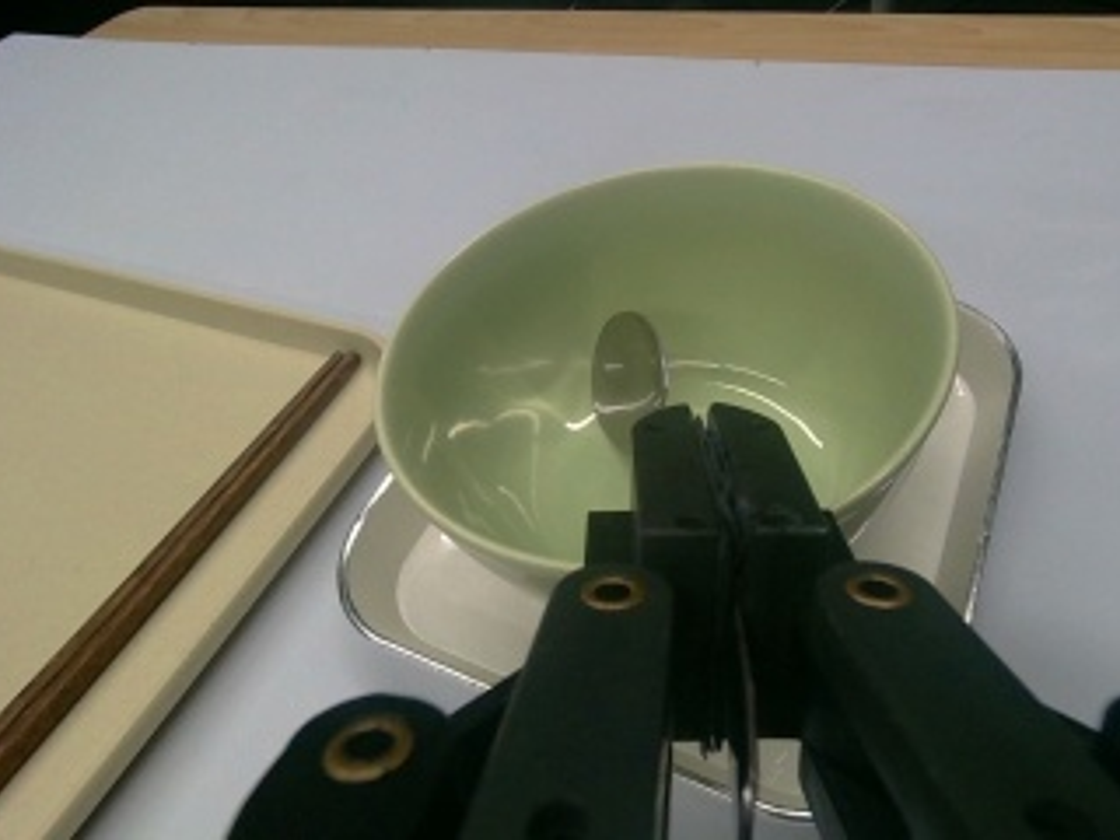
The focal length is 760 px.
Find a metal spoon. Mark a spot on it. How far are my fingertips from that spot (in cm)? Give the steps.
Where the fingertips would meet: at (695, 464), depth ≈ 11.2 cm
Metal spoon: at (624, 365), depth ≈ 20.2 cm
Forward = object depth - fingertip depth = 20.2 - 11.2 = 9.0 cm
Right of the fingertips ≈ -1.2 cm
Down from the fingertips ≈ -2.1 cm
Distance = √(forward² + right² + down²) = √(9.0² + (-1.2)² + (-2.1)²) = 9.3 cm
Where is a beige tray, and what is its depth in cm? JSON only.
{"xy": [15, 435], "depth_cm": 27.4}
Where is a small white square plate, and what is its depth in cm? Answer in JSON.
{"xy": [421, 607], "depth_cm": 20.4}
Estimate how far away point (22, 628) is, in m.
0.219
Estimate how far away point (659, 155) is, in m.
0.331
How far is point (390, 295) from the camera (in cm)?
29.8
